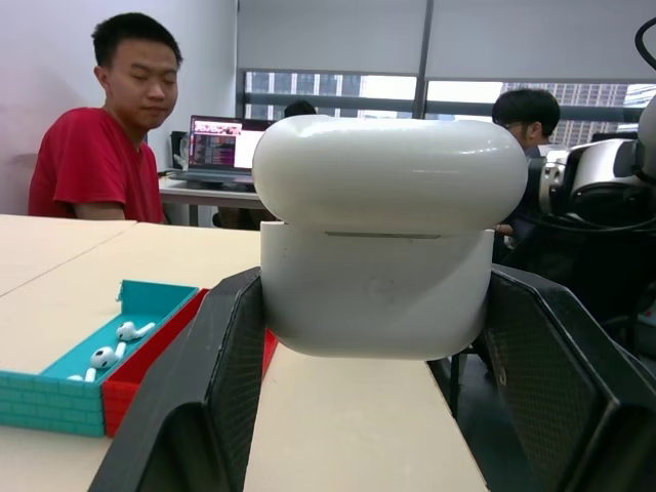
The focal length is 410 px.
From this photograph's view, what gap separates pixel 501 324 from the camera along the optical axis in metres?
0.085

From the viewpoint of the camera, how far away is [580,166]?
329 mm

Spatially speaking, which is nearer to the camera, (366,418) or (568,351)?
(568,351)

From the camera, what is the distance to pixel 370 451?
242 millimetres

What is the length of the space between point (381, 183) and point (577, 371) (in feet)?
0.143

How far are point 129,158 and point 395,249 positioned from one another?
1006 mm

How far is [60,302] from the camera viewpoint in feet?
1.332

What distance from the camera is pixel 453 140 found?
7.4cm

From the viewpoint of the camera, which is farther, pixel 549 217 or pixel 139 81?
pixel 139 81

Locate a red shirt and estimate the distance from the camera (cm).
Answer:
(93, 155), 86.3 cm

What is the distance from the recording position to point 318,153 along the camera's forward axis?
0.243ft

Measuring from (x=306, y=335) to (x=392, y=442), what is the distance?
0.640 feet

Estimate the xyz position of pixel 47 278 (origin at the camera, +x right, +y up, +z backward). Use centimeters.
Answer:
(-32.7, -3.5, -46.7)

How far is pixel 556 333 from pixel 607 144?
32.9 cm

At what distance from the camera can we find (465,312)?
8.8 cm

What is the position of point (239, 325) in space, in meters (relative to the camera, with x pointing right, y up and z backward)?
(-0.016, -0.014, -0.074)

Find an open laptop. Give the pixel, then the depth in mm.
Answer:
[228,146], 1423 mm

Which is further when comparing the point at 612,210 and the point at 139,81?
the point at 139,81

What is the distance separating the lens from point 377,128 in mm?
75
